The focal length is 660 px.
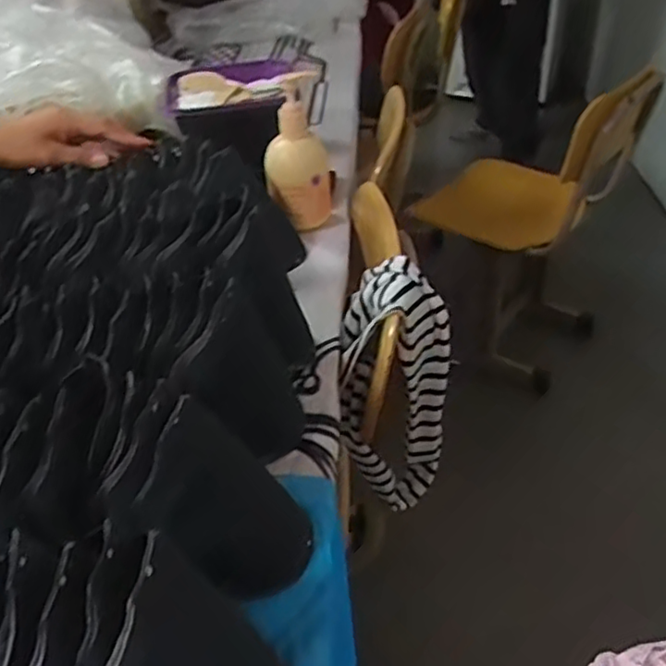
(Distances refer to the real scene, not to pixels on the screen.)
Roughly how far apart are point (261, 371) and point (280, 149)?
0.319 meters

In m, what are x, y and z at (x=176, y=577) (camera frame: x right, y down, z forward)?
(-0.087, 0.136, 0.365)

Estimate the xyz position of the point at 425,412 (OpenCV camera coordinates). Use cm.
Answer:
(9.3, 8.0, 66.2)

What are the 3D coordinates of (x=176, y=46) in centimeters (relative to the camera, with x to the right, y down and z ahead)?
(-32.0, -58.5, 134.4)

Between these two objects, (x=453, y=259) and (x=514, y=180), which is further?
(x=453, y=259)

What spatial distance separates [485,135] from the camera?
1870 millimetres

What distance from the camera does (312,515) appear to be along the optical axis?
479mm

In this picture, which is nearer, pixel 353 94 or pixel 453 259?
pixel 353 94

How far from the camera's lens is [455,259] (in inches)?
60.26

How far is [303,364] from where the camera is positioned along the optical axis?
23.43 inches

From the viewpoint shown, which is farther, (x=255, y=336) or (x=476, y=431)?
(x=476, y=431)

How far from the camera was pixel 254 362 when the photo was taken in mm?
497

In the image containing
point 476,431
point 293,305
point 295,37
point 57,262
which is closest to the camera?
point 57,262

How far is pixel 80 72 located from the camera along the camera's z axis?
880mm

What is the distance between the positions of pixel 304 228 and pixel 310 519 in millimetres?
386

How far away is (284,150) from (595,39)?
1585 mm

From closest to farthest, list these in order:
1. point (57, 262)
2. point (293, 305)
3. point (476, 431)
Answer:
point (57, 262), point (293, 305), point (476, 431)

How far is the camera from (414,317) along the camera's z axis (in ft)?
2.055

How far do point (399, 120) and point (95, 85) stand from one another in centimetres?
41.0

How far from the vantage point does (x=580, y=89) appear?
1950 millimetres

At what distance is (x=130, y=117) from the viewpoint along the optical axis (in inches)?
37.52

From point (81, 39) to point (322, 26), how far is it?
476 millimetres

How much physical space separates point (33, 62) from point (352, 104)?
1.544 feet
